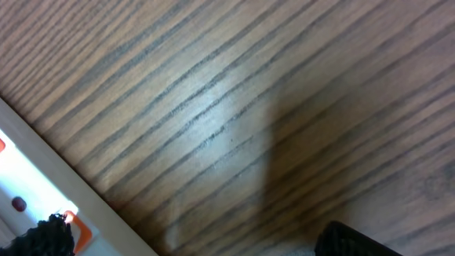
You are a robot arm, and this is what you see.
the strip at (0, 188) from fingertips, gripper axes: left by 8cm, up by 1cm, forward by 1cm
the red switch at (78, 228) depth (from camera): 10cm
L/R of the red switch at (78, 228) w.r.t. gripper: left
